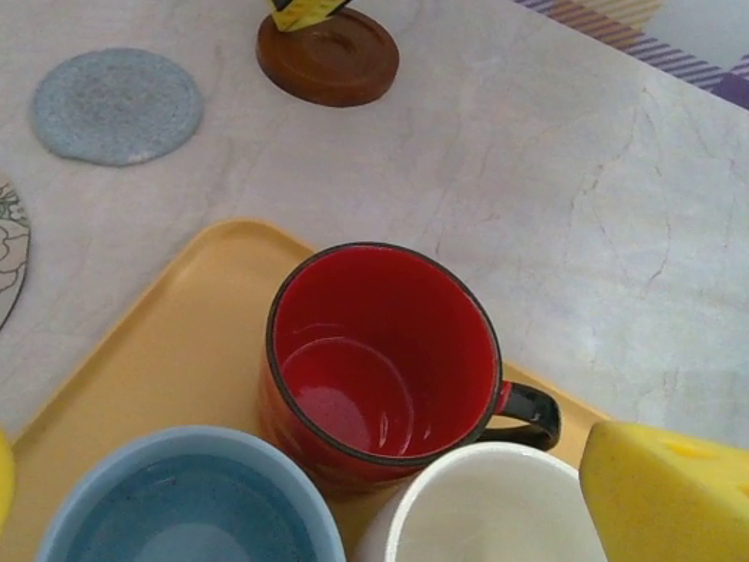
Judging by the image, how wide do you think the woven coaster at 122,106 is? around 10.7 cm
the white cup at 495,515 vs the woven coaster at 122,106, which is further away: the woven coaster
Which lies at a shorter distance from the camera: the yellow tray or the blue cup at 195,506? the blue cup
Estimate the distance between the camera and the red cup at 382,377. around 28.3 cm
